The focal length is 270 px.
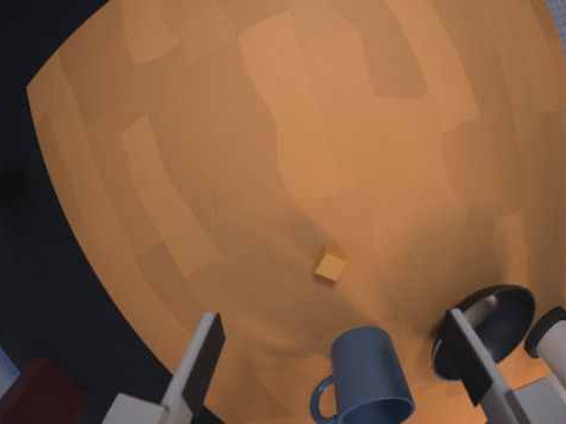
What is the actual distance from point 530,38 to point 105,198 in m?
0.444

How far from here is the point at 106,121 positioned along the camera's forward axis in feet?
0.667

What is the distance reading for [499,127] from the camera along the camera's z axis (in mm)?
174

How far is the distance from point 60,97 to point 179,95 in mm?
154

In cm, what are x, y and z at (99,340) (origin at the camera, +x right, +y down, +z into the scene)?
(-120.1, 81.1, 132.6)

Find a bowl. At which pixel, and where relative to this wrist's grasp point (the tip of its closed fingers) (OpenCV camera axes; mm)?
(491, 324), offset (220, 87, 129)

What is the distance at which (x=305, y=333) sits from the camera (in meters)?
0.251

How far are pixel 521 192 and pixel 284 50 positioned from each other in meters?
0.253

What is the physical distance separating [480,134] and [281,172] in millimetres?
173

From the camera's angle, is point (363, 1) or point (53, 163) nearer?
point (363, 1)

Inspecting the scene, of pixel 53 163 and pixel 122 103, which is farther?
pixel 53 163

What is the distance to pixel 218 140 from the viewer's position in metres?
0.202

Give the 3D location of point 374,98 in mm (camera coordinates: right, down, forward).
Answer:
(67, -86, 182)

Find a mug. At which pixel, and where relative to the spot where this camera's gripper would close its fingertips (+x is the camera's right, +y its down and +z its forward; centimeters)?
(364, 381), offset (4.2, 8.9, 8.0)

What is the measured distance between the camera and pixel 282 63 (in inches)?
7.08

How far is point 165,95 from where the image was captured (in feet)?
0.635

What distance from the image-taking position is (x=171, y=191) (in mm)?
217

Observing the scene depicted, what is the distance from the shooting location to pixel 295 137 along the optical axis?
19.6 cm

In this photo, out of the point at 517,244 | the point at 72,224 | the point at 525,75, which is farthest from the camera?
the point at 72,224

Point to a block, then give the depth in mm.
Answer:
(330,263), 204 mm
